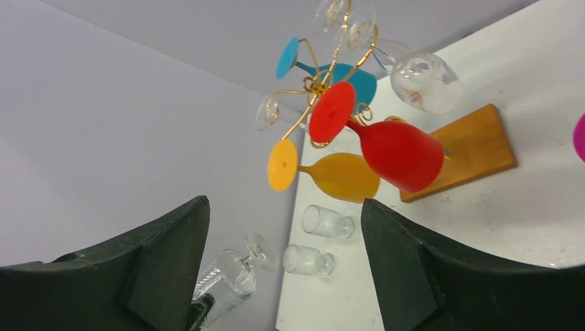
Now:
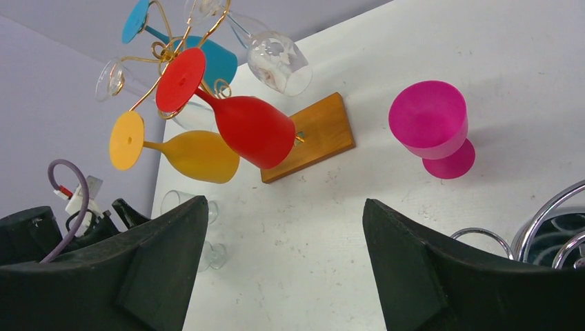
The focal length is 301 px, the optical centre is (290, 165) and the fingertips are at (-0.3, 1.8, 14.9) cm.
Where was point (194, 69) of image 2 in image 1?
[343, 103]
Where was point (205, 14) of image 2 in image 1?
[353, 49]
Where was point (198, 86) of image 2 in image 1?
[348, 119]
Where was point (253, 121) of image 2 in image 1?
[399, 146]
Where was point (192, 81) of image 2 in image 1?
[342, 114]
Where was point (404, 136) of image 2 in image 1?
out of view
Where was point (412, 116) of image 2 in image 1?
out of view
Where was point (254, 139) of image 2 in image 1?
[399, 163]
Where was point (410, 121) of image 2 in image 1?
out of view
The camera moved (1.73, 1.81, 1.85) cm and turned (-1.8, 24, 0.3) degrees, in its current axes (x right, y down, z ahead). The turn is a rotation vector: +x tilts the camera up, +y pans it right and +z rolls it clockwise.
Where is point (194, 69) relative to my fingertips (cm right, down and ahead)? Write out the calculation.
Match in image 1: (343, 103)
Lens distortion: small
With the camera's turn undone = (343, 103) rotated by (1.8, -24, -0.3) degrees = (214, 92)
Parallax in y = 92 - 69 = 23 px
Pixels from centre = 92 - 165 = -73 px
Depth = (focal length * move down - pixels from centre * move ahead) / parallax = (301 * 1.81 - (-73) * 1.85) / 23 = (544.81 - (-135.05)) / 23 = 679.86 / 23 = 29.6 cm
Right of the camera = (x - centre x) * depth / focal length = (194 - 290) * 29.6 / 301 = -9.4 cm
Down from the camera = (y - centre y) * depth / focal length = (69 - 165) * 29.6 / 301 = -9.4 cm
From the fingertips = (right, down, depth) - fingertips = (-9.4, -9.4, 29.6) - (-0.3, 1.8, 14.9) = (-9.1, -11.2, 14.7) cm
Between the fingers? no
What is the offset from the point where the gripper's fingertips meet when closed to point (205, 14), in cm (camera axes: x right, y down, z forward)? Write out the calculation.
Match in image 1: (353, 49)
Lens distortion: small
With the camera's turn undone = (353, 49) rotated by (1.8, -24, -0.3) degrees = (224, 38)
Parallax in y = 38 - 14 = 24 px
Pixels from centre = 38 - 165 = -127 px
Depth = (focal length * move down - pixels from centre * move ahead) / parallax = (301 * 1.81 - (-127) * 1.85) / 24 = (544.81 - (-234.95)) / 24 = 779.76 / 24 = 32.5 cm
Right of the camera ~ -9.3 cm
Down from the camera ~ -16.5 cm
From the fingertips = (right, down, depth) - fingertips = (-9.3, -16.5, 32.5) - (-0.3, 1.8, 14.9) = (-9.0, -18.3, 17.6) cm
Between the fingers? no
